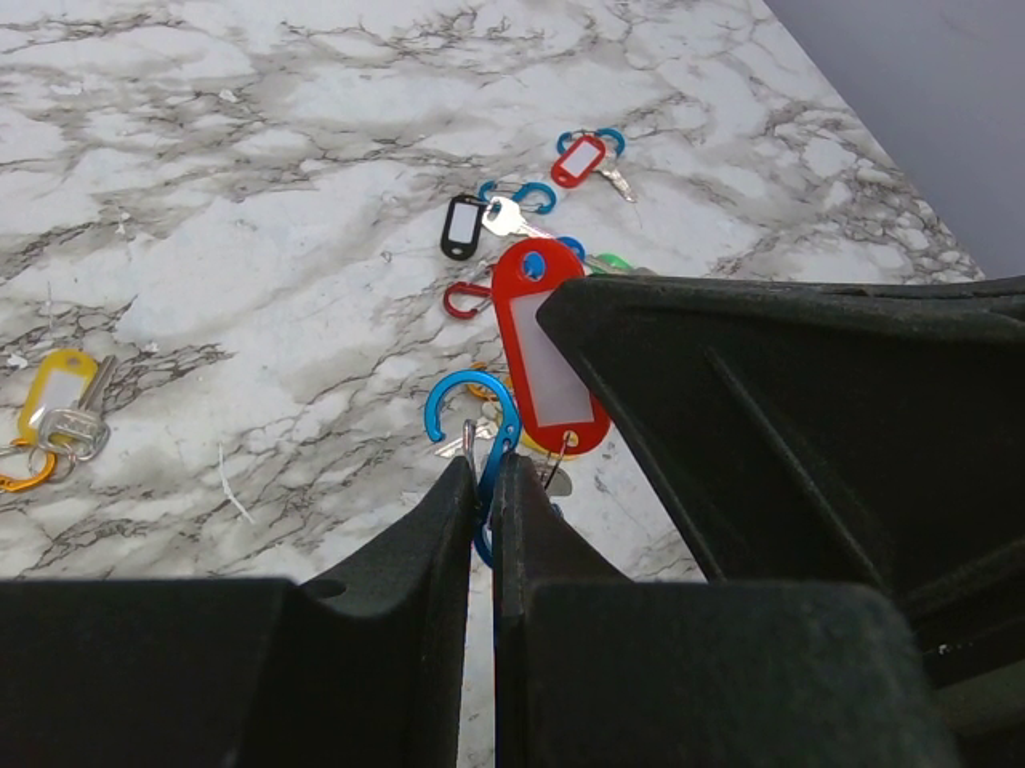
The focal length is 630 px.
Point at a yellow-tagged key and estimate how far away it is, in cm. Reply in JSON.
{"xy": [66, 375], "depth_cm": 28.4}
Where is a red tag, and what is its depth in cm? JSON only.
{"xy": [556, 404], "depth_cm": 14.4}
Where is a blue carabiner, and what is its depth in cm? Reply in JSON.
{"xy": [529, 188], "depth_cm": 41.1}
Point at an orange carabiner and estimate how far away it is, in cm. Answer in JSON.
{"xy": [20, 447], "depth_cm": 27.1}
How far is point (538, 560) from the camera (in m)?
0.084
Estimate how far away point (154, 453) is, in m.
0.285
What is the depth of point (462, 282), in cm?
36.1
